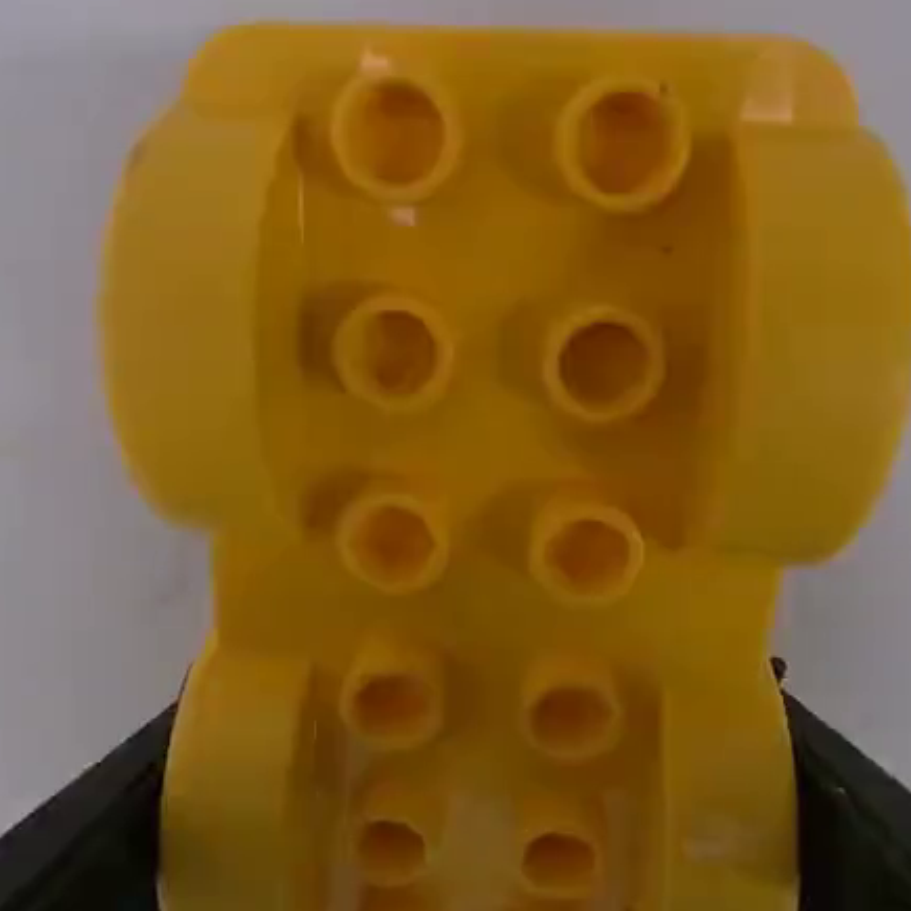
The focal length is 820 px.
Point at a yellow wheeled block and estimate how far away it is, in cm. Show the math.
Pixel: (509, 302)
Endpoints: (135, 477), (886, 477)
Size in the image = 886 - 135 = 751 px
Physical size: about 5.8 cm
Distance from the camera = focal length * physical size / size in the image = 820 * 5.8 / 751 = 6.3 cm
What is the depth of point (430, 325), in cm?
6.3
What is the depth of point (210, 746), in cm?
7.2
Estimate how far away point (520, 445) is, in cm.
6.9
